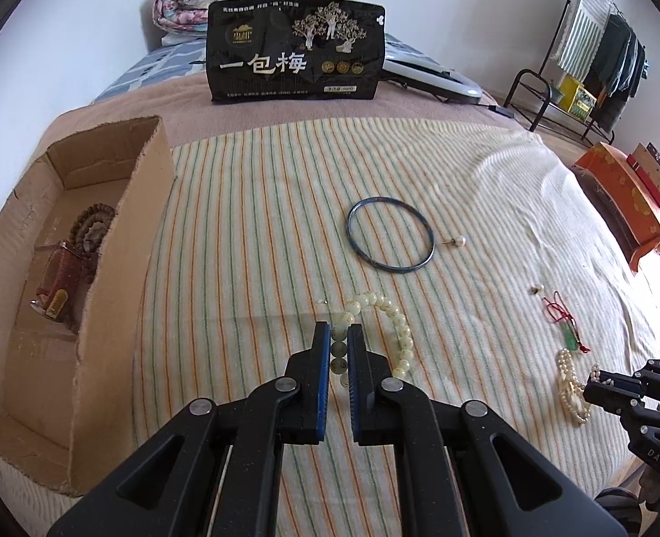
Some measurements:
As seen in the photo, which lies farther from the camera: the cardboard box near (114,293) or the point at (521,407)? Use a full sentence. Looking at the cardboard box near (114,293) and the point at (521,407), the one further back is the point at (521,407).
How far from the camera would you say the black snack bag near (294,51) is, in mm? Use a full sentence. The range from the camera to the black snack bag near (294,51) is 268 mm.
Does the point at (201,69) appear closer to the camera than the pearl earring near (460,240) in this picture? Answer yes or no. no
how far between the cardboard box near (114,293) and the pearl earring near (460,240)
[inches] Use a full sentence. Taking depth into account, the cardboard box near (114,293) and the pearl earring near (460,240) are 9.4 in apart.
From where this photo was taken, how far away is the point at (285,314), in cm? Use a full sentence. The distance from the camera to the point at (285,314) is 16.0 cm.
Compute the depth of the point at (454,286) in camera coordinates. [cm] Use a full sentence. From where the picture was taken, the point at (454,286) is about 18.4 cm away.
